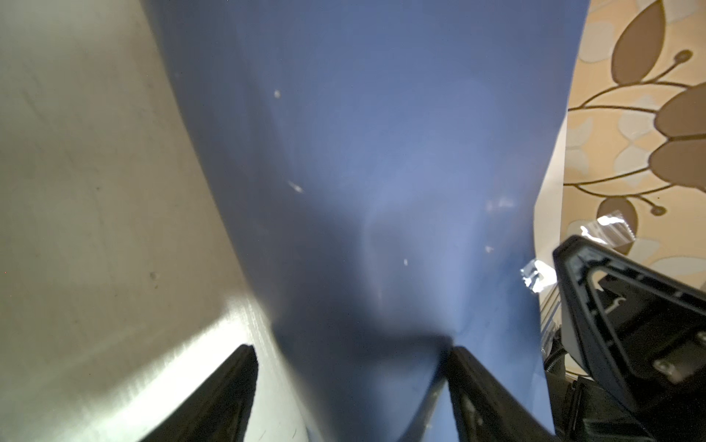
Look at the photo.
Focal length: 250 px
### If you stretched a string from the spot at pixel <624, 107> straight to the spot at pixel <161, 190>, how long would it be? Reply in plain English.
distance from the spot at pixel <624, 107> to the spot at pixel <161, 190> is roughly 67.8 cm

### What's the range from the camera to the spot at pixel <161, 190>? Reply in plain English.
The distance between the camera and the spot at pixel <161, 190> comes out to 9.2 cm.

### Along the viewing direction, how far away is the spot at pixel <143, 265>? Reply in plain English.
The range from the camera to the spot at pixel <143, 265> is 9.1 cm.

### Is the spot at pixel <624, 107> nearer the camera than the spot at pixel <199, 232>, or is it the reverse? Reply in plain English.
Of the spot at pixel <624, 107> and the spot at pixel <199, 232>, the shallower in depth is the spot at pixel <199, 232>.

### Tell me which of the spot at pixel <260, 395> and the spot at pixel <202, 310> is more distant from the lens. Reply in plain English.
Seen from the camera, of the spot at pixel <260, 395> and the spot at pixel <202, 310> the further one is the spot at pixel <260, 395>.

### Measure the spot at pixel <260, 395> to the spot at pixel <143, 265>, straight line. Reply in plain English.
Taking depth into account, the spot at pixel <260, 395> and the spot at pixel <143, 265> are 8.1 cm apart.

